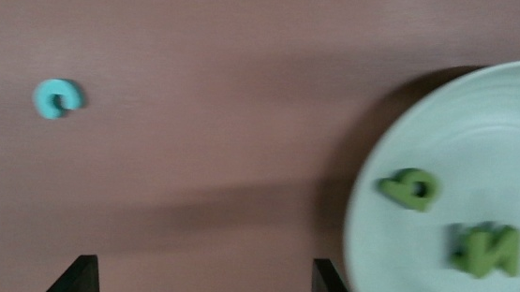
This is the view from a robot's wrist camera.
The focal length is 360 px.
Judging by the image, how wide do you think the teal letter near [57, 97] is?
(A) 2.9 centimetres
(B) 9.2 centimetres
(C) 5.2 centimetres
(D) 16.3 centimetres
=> A
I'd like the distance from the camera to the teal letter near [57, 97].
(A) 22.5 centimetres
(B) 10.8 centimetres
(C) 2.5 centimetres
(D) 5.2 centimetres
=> A
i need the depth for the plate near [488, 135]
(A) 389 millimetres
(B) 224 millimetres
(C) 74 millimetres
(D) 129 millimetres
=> B
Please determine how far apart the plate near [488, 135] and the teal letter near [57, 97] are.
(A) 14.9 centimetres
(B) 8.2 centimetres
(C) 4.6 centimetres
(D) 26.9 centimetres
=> D
